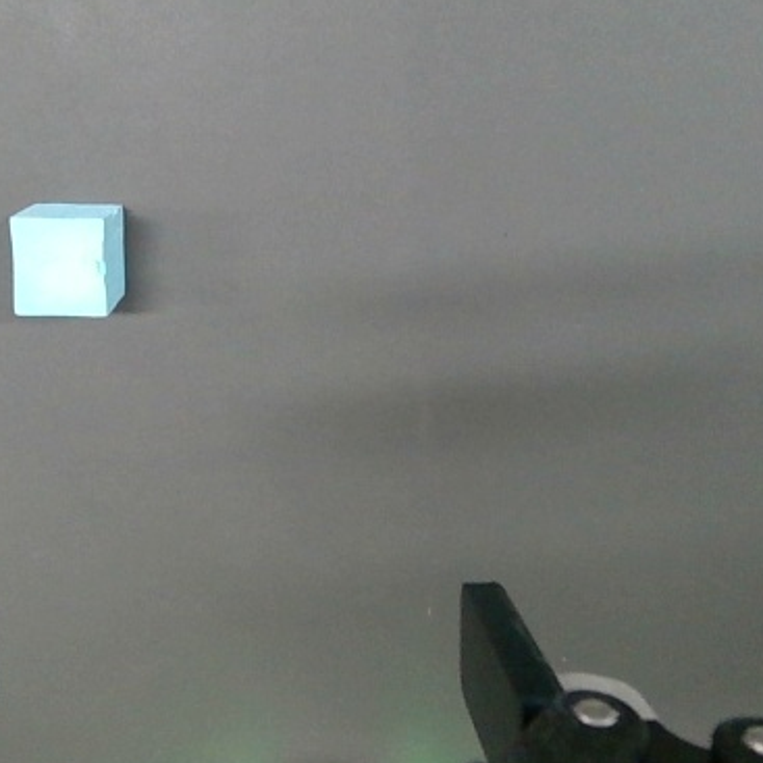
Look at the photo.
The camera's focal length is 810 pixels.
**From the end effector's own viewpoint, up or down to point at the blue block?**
Up.

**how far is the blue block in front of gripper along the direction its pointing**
Around 33.0 cm.

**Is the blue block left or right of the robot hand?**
Left.

